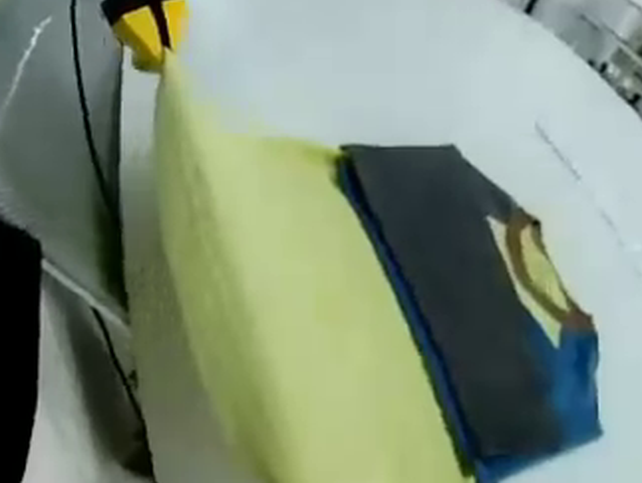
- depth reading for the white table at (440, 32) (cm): 73
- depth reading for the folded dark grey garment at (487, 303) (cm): 33
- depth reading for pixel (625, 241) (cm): 46
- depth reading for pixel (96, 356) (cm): 27
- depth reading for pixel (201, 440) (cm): 22
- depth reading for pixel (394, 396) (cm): 25
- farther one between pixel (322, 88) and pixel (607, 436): pixel (322, 88)
